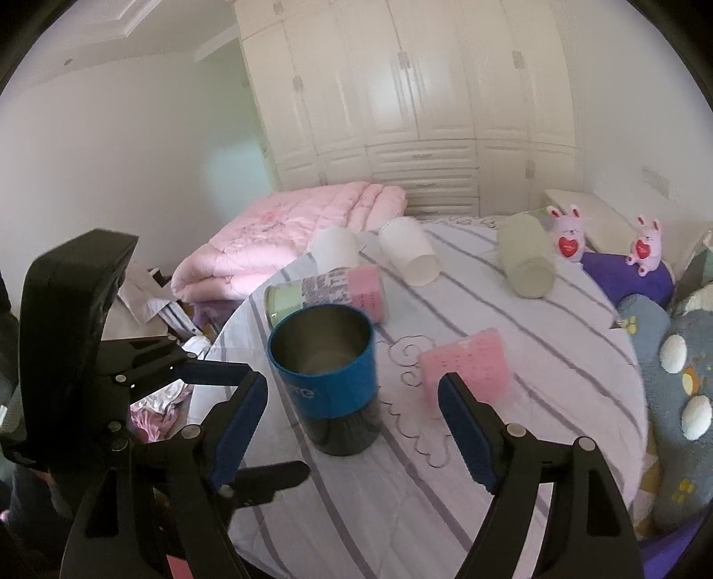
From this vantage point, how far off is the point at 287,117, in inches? approximately 67.8 inches
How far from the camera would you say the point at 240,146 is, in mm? approximately 2687 millimeters
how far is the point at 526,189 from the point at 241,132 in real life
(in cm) approximately 304.8 centimeters
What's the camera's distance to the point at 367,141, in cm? approximately 172.0 centimeters
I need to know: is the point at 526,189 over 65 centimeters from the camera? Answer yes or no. yes
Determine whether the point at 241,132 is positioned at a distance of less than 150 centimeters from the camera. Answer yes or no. no
